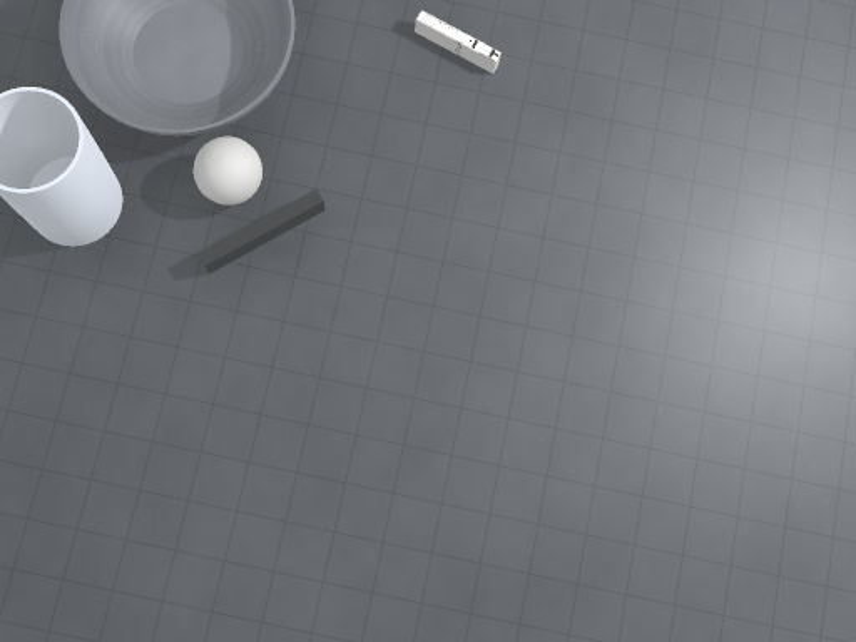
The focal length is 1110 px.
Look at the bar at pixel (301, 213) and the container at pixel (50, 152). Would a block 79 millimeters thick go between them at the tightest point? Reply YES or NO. NO
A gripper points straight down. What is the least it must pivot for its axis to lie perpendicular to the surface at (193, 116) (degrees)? 37
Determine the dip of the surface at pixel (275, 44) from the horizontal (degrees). 46
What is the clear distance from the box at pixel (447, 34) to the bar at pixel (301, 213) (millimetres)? 125
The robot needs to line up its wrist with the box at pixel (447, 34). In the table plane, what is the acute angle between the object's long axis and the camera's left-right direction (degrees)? 29
